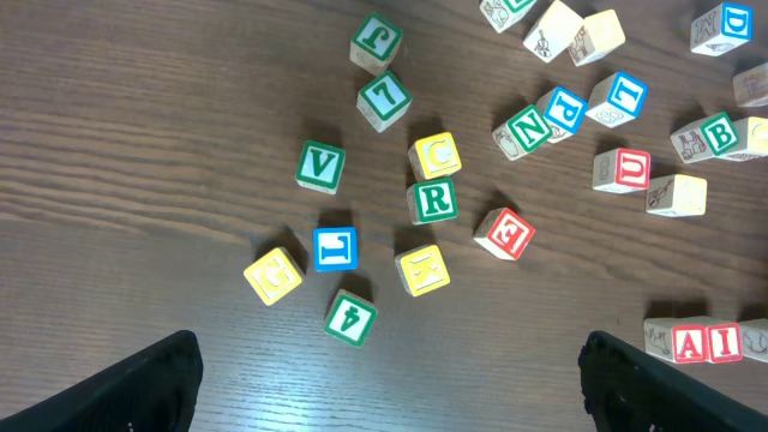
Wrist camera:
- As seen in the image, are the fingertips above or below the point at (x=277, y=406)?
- In the image, the fingertips are above the point at (x=277, y=406).
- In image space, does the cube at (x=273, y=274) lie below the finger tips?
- No.
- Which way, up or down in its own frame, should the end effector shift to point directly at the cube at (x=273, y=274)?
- It's down in the gripper's frame.
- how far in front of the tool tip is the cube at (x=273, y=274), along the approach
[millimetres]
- 155 millimetres.
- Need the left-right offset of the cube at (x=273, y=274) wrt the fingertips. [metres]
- My estimate is 0.079 metres to the left.
